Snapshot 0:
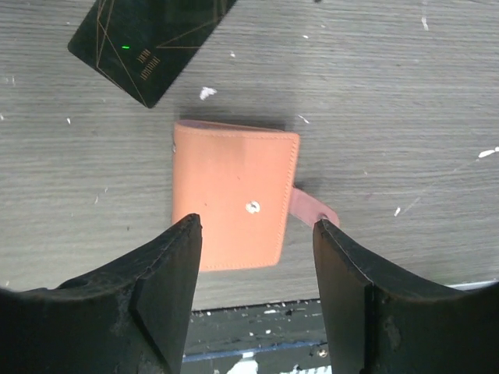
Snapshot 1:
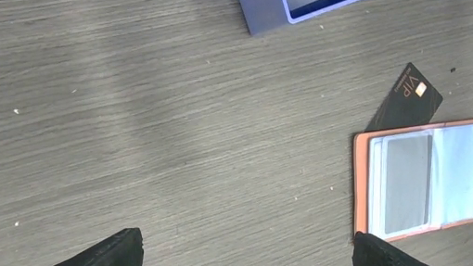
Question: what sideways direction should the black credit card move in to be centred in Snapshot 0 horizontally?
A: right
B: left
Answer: A

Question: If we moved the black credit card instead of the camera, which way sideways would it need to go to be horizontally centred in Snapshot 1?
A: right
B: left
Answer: B

